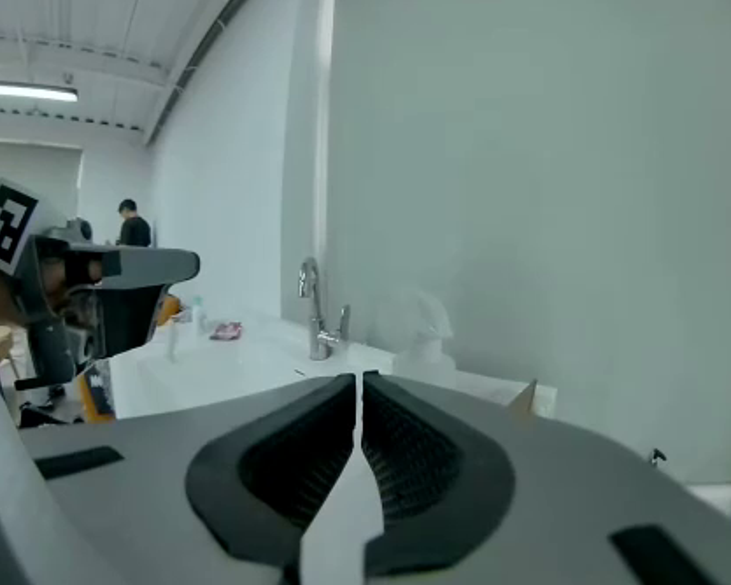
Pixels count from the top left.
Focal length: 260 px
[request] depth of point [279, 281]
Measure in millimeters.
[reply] 866 mm
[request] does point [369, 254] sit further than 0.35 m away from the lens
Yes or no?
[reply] Yes
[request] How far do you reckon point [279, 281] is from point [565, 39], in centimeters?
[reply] 108.6 cm
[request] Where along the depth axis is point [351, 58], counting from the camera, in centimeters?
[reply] 77.3 cm
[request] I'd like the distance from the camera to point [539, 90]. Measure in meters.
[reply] 0.447 m
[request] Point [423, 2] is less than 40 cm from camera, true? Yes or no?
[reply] No
